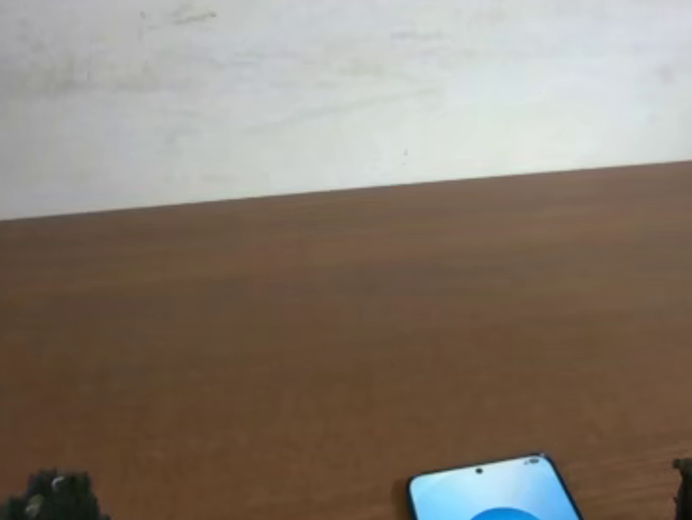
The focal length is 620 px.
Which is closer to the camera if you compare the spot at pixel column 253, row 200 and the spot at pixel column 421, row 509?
The spot at pixel column 421, row 509 is closest.
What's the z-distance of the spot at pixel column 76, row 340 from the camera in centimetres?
Roughly 43.6 centimeters.
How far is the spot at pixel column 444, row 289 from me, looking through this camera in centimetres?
I'd estimate 46.0 centimeters.
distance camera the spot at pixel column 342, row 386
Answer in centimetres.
Its depth is about 37.4 centimeters.
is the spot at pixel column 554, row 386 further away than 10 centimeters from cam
yes
